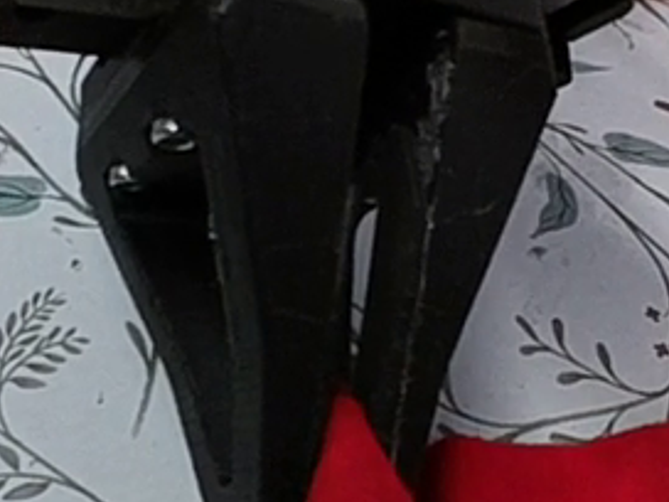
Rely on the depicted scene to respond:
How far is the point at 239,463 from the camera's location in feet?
0.35

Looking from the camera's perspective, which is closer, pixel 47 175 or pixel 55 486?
pixel 55 486

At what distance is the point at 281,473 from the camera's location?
0.10 m

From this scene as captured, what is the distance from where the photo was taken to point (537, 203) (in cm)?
20.4

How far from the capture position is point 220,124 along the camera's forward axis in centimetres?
9.3

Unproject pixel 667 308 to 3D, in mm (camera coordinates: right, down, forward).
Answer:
(77, 12, 184)

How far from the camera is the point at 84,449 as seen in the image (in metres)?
0.14

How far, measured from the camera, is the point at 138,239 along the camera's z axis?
13.0 centimetres

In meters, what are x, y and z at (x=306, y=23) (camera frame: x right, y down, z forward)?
(-0.003, -0.026, 0.093)

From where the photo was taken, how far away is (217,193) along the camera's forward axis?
97 mm

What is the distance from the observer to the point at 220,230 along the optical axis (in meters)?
0.10

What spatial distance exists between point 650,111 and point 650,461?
133mm

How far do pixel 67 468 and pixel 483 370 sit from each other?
83mm

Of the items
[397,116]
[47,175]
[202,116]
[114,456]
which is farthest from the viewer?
[47,175]

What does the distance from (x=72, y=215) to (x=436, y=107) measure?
0.10 meters

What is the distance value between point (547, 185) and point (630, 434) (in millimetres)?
78

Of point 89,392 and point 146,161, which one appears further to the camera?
point 89,392

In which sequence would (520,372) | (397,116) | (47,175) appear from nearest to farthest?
(397,116)
(520,372)
(47,175)

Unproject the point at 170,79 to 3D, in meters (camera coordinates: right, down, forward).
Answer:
(-0.020, -0.021, 0.100)

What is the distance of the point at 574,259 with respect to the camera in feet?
0.63

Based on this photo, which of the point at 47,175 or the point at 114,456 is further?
the point at 47,175

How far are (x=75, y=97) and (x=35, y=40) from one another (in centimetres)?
9.7

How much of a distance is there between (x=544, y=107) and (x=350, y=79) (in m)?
0.03
